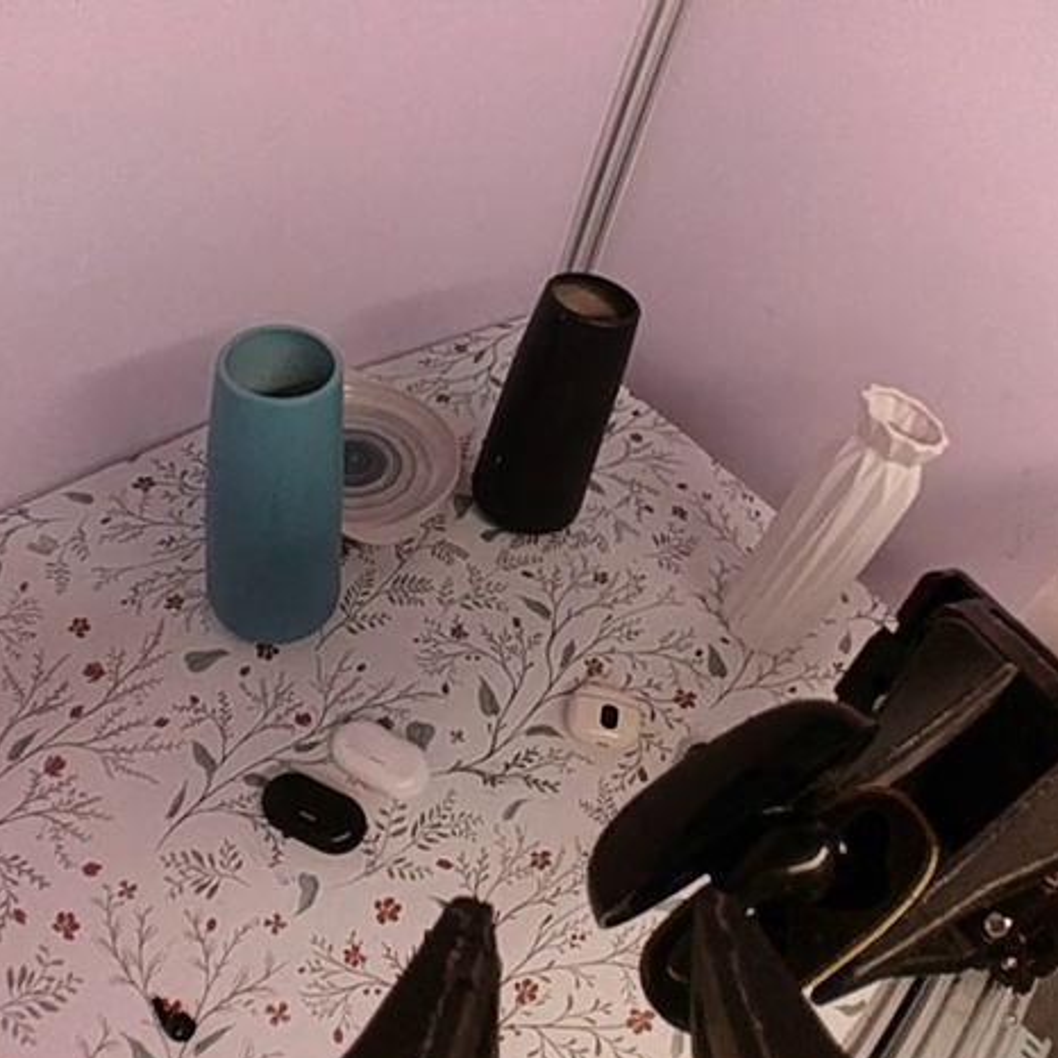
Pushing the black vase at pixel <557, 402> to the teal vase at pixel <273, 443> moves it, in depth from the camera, closer
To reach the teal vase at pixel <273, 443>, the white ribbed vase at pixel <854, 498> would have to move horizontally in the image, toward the left.
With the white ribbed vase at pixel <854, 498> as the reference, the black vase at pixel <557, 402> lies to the left in the picture.
